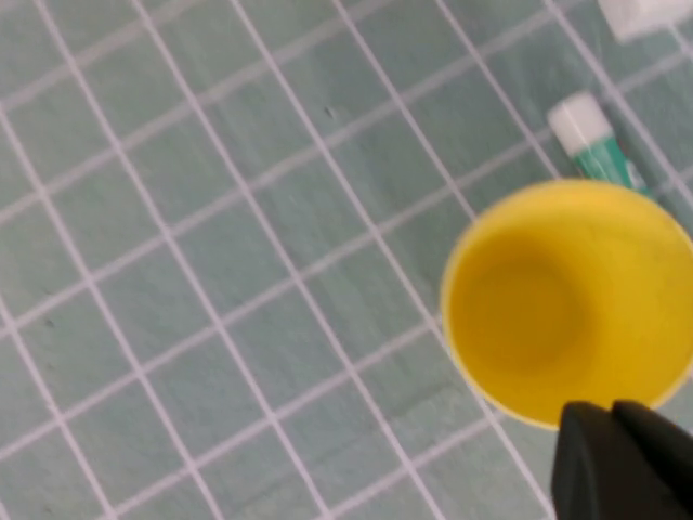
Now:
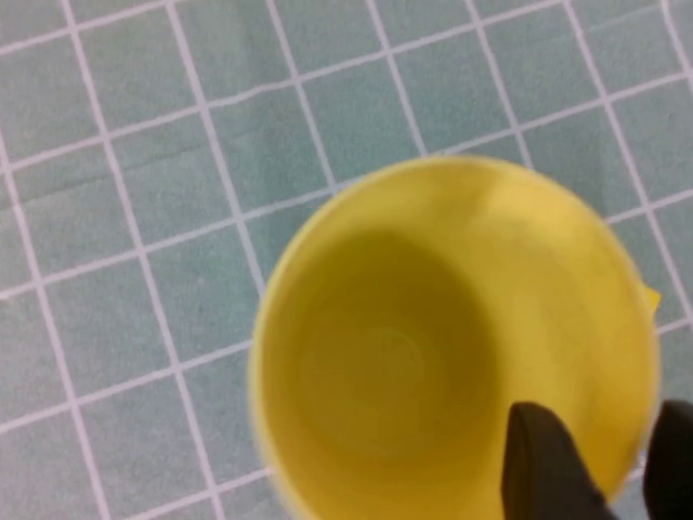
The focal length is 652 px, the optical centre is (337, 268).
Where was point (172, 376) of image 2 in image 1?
out of view
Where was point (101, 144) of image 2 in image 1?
out of view
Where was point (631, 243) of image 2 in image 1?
out of view
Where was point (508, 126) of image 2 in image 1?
out of view
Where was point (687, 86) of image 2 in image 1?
out of view
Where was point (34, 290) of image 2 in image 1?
out of view
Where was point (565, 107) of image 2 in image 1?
out of view
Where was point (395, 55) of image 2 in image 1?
out of view
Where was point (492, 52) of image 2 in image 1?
out of view
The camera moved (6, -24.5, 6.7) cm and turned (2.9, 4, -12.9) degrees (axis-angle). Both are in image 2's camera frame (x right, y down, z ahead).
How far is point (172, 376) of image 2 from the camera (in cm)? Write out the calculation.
In image 1: out of view, so can't triangulate
Depth by eye ~ 26.2 cm
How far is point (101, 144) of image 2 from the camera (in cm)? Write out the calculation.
In image 1: out of view, so can't triangulate
Depth by eye ~ 27.1 cm
